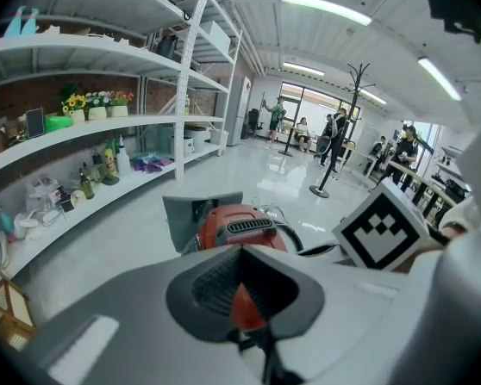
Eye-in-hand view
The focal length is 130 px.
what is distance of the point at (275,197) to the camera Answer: 126.0 centimetres
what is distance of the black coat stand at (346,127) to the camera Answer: 112.1 centimetres
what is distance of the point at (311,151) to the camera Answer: 468.8 centimetres
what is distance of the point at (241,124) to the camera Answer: 279.3 centimetres
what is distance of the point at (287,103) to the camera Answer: 436.4 centimetres
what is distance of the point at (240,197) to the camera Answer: 45.7 centimetres
